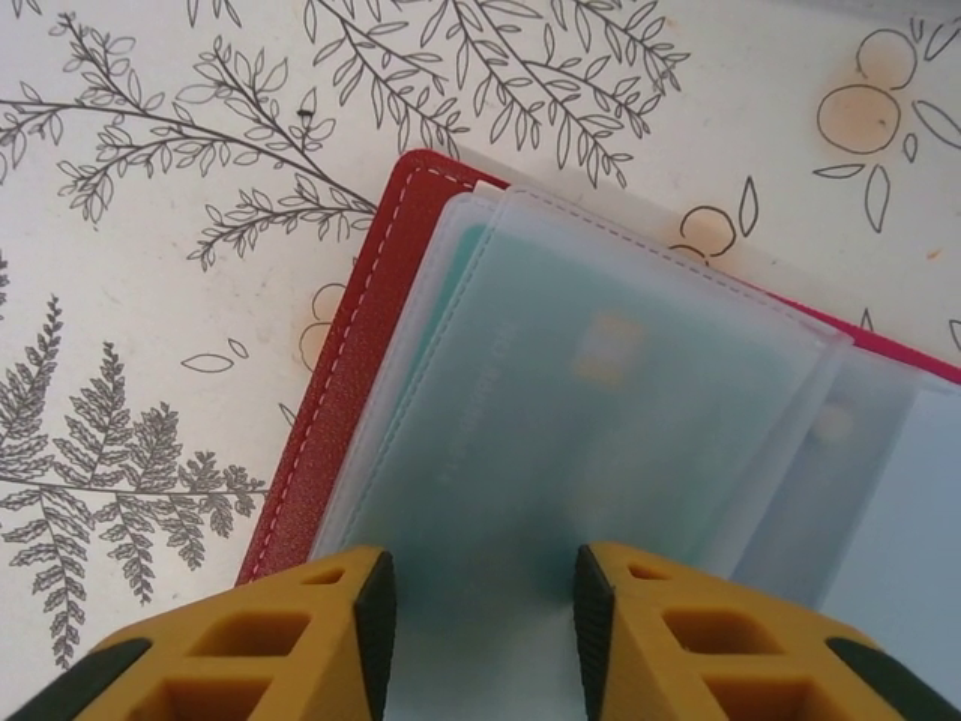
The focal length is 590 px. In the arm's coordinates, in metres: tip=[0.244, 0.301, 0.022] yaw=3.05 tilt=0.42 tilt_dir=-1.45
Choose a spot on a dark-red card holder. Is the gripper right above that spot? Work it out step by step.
Dark-red card holder: pixel (338, 406)
Going straight down, the gripper lands at: (486, 570)
Gap right in the picture ~ -0.025 m
Gap up in the picture ~ 0.026 m
Picture right, in the arm's axes = (cos(yaw), sin(yaw)) = (cos(3.05), sin(3.05)) = (-0.996, 0.091)
Picture up, in the arm's axes = (-sin(yaw), cos(yaw)) = (-0.091, -0.996)
Move = gap right * picture right + gap up * picture up = -0.025 * (-0.996, 0.091) + 0.026 * (-0.091, -0.996) = (0.023, -0.028) m
New position = tip + move = (0.244, 0.301) + (0.023, -0.028) = (0.267, 0.273) m
Length of the move = sqrt(0.023**2 + (-0.028)**2) = 0.036 m
Lined up (within 0.02 m)? 0.036 >= 0.02, so no
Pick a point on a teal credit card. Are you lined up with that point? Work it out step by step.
Teal credit card: pixel (601, 406)
Going straight down, the gripper lands at: (486, 570)
Gap right in the picture ~ 0.018 m
Gap up in the picture ~ 0.027 m
Picture right, in the arm's axes = (cos(yaw), sin(yaw)) = (cos(3.05), sin(3.05)) = (-0.996, 0.091)
Picture up, in the arm's axes = (-sin(yaw), cos(yaw)) = (-0.091, -0.996)
Move = gap right * picture right + gap up * picture up = 0.018 * (-0.996, 0.091) + 0.027 * (-0.091, -0.996) = (-0.020, -0.025) m
New position = tip + move = (0.244, 0.301) + (-0.020, -0.025) = (0.224, 0.276) m
Length of the move = sqrt((-0.020)**2 + (-0.025)**2) = 0.032 m
Lined up (within 0.02 m)? 0.032 >= 0.02, so no
